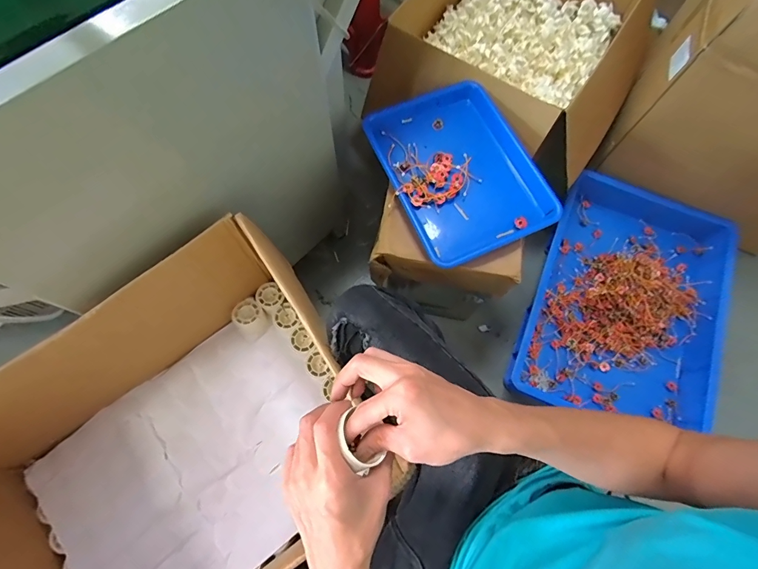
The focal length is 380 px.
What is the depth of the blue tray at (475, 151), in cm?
70.0
